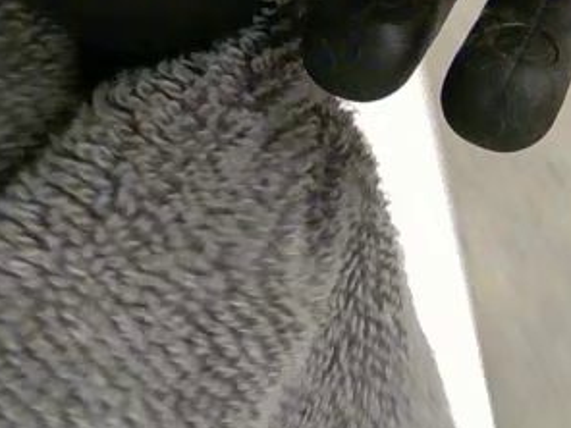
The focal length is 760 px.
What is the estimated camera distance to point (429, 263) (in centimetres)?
62.5

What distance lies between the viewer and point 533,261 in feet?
2.227

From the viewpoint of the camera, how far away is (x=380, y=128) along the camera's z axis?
24.53 inches

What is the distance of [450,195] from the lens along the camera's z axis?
2.418ft

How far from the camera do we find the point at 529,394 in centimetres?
64.7

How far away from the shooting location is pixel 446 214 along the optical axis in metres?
0.714

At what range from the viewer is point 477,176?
731 mm

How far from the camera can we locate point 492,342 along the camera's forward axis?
67.4 cm

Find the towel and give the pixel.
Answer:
(97, 355)
